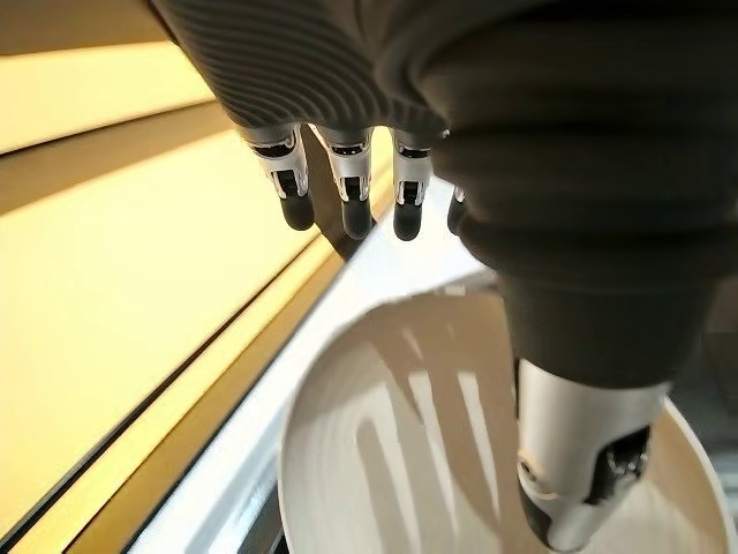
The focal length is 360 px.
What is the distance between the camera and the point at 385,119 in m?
0.085

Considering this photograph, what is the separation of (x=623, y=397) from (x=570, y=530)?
1.49 inches

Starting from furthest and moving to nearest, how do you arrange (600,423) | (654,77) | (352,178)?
(352,178), (600,423), (654,77)

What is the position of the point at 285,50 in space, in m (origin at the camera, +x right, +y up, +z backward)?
(-0.017, 0.046, -0.068)

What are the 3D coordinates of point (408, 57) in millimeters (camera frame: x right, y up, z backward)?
(5, 36, -54)

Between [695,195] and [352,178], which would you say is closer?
[695,195]

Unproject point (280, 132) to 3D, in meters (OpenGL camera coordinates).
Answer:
(-0.033, 0.057, -0.124)

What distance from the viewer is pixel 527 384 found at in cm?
7.0

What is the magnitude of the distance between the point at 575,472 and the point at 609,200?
0.052 metres

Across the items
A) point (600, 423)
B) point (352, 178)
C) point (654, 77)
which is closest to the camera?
point (654, 77)

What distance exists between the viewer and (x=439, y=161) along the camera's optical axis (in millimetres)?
61

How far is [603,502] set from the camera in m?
0.072

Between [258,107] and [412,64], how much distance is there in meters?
0.049

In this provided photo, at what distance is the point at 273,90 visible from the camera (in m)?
0.081

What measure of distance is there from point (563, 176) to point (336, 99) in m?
0.054

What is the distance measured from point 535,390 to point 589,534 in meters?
0.040

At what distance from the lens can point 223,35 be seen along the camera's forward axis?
0.220 ft

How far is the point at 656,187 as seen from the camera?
0.156ft

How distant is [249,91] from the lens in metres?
0.083

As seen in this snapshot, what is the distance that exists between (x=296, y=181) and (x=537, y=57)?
13.1 cm

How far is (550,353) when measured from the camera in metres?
0.063

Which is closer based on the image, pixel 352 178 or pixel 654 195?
pixel 654 195

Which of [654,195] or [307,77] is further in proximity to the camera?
[307,77]
